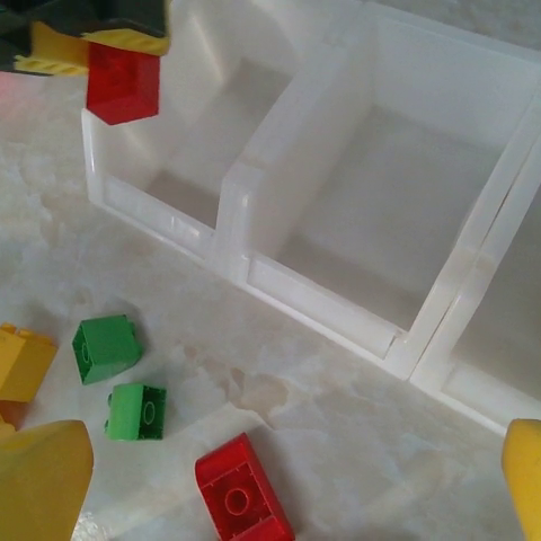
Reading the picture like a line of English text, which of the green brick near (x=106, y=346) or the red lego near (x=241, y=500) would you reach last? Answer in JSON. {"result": "the red lego"}
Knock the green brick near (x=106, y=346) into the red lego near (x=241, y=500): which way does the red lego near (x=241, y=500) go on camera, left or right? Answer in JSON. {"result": "right"}
